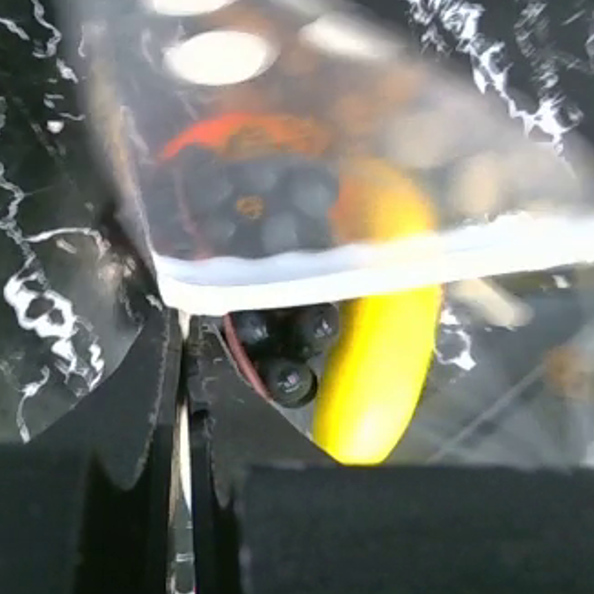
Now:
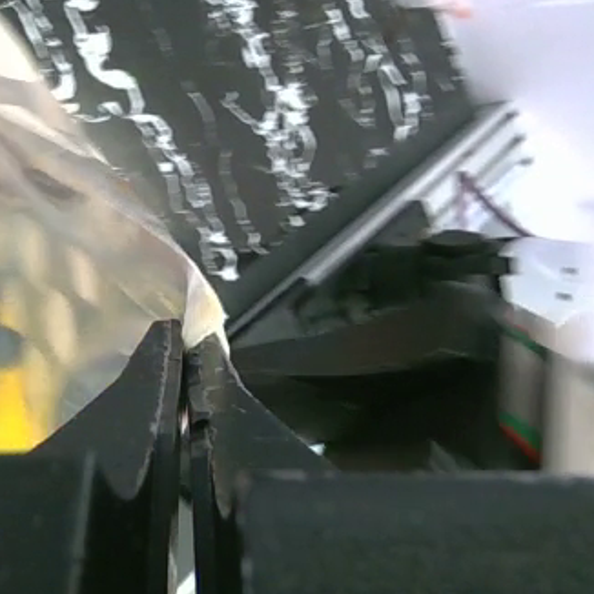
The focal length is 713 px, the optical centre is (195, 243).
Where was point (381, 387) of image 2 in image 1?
moved
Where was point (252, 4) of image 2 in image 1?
[477, 10]
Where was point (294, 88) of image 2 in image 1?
[548, 107]
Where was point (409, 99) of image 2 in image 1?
out of view
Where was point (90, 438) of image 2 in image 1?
on the gripper
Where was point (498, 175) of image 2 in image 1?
out of view
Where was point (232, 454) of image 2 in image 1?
on the gripper
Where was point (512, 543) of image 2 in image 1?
on the gripper
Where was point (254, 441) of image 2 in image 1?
on the gripper
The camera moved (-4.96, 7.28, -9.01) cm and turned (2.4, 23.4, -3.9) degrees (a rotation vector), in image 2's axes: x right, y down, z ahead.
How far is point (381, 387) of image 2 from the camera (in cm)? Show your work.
In image 1: it moved, so can't triangulate
Depth by eye ≈ 19.2 cm
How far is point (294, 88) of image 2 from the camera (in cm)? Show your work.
In image 1: (548, 107)
Lens distortion: small
Corrected for the turn = (548, 107) rotated by (-2.4, -23.4, 3.9) degrees = (237, 163)
Shift in y = 163 − 88 = 75 px
Pixels from centre = 163 − 243 = -80 px
Depth = (focal length × move down − pixels from centre × move ahead) ÷ shift = (713 × 7.28 − (-80) × (-9.01)) ÷ 75 = (5190.64 − 720.8) ÷ 75 = 4469.84 ÷ 75 = 59.6 cm
